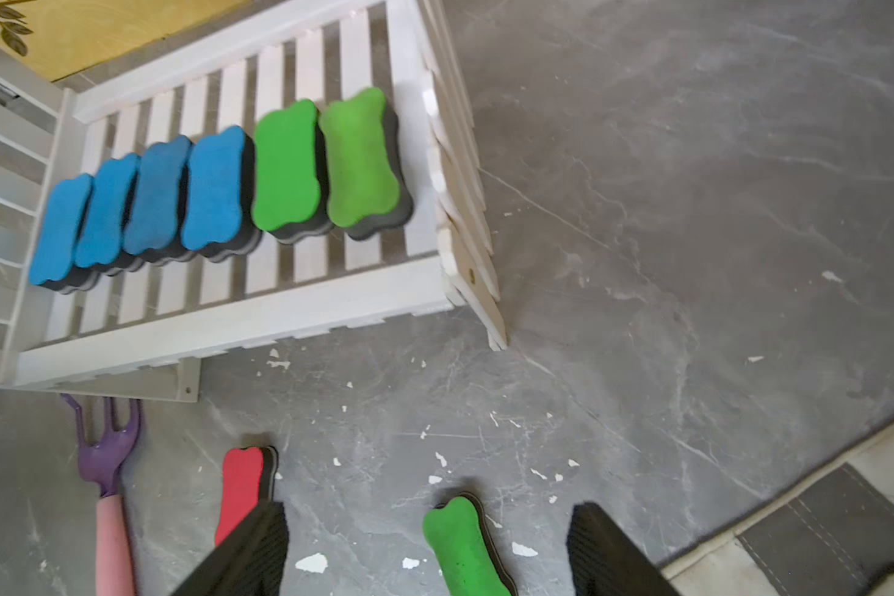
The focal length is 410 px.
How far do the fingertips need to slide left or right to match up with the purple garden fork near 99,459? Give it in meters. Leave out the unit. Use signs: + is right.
-0.303
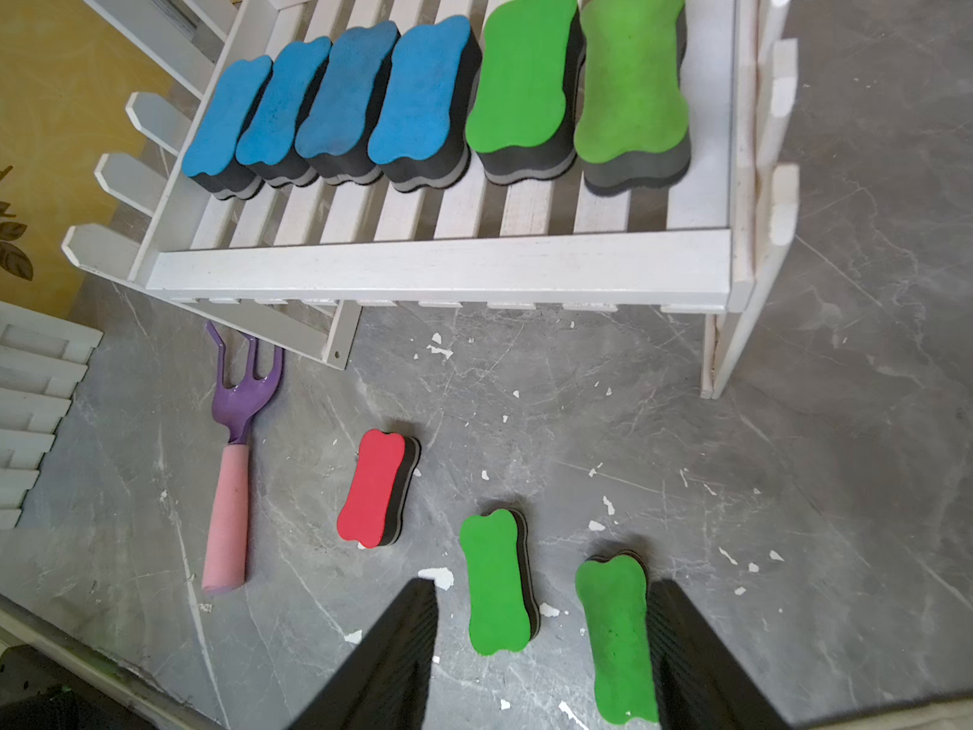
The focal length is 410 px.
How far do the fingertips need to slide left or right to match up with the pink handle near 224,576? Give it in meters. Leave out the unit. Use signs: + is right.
-0.229
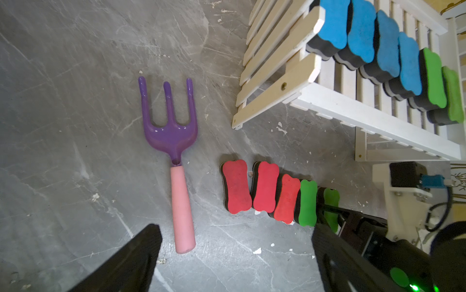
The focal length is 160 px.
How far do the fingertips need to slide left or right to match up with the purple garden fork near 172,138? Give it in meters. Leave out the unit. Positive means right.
-0.086
